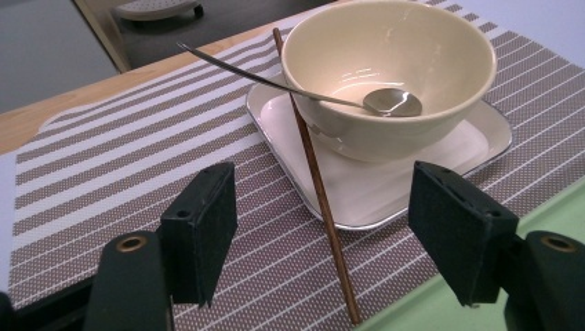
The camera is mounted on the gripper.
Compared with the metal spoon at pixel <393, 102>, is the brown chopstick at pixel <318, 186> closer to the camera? Yes
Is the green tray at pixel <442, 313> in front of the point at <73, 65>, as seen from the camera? Yes
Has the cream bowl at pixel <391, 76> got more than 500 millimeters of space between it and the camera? No
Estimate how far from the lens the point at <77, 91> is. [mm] Estimated at 324 millimeters.
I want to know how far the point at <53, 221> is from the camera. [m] It's roughly 0.202 meters from the lens.
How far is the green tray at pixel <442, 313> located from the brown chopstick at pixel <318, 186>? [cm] Close to 9.0 centimeters.
